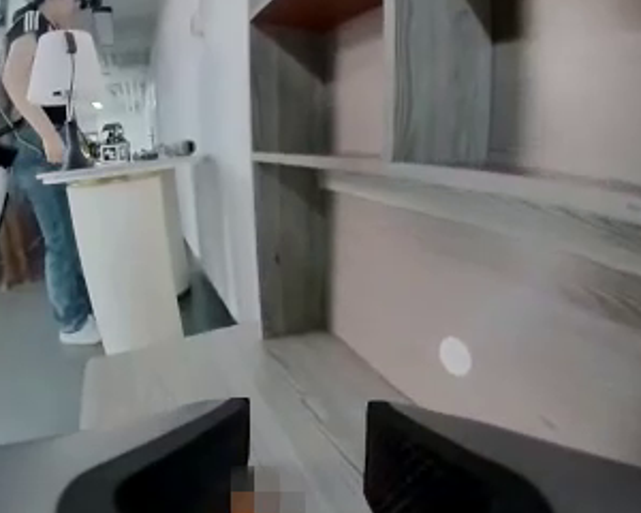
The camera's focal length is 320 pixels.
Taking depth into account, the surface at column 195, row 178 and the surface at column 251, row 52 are 1389 mm apart.
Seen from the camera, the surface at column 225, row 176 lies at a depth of 1165 mm.
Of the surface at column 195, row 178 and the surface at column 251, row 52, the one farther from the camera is the surface at column 195, row 178.
